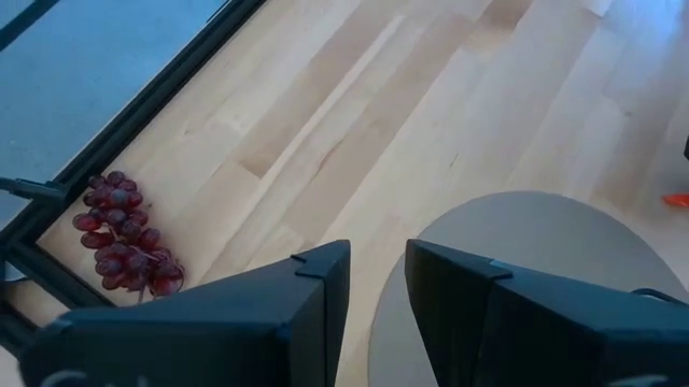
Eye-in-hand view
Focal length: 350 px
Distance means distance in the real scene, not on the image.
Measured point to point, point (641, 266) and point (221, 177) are 48.4cm apart.
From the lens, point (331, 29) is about 45.3cm away.
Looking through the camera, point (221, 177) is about 38.8cm away.
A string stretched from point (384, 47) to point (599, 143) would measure 29.6cm.
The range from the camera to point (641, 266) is 39.1cm.
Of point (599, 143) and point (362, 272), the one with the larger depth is point (599, 143).
